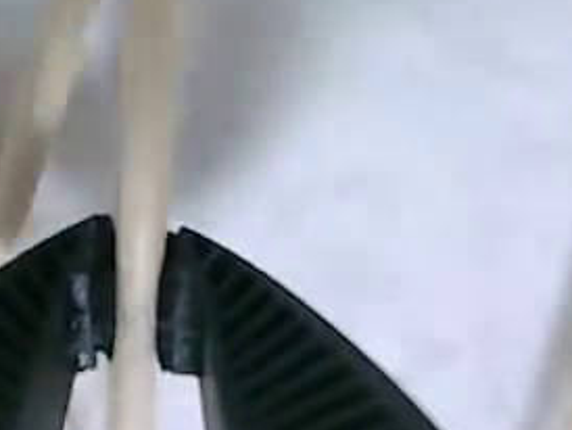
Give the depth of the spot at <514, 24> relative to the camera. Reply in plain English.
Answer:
Its depth is about 12.2 centimeters.
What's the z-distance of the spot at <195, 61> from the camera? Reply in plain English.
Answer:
About 12.1 centimeters.
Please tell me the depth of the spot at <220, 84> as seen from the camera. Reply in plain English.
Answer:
I'd say 12.3 centimeters.
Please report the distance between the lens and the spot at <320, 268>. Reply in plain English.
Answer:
It's roughly 14.1 centimeters from the lens.
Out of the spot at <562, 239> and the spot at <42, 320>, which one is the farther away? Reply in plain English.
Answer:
I'd go with the spot at <562, 239>.
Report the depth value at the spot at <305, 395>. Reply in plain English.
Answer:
Somewhere near 10.3 centimeters.
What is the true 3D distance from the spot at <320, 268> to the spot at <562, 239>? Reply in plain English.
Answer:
About 3.5 centimeters, straight-line.
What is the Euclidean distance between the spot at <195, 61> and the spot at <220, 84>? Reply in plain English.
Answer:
Roughly 0.5 centimeters in a straight line.
